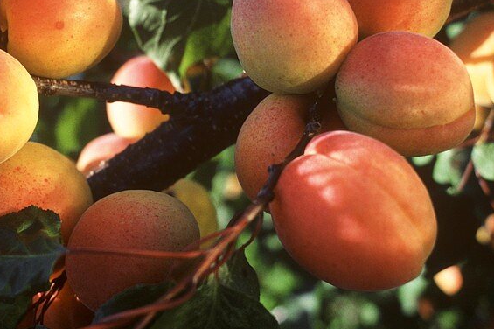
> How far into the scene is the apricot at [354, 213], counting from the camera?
204 mm
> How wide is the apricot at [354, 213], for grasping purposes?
48 mm
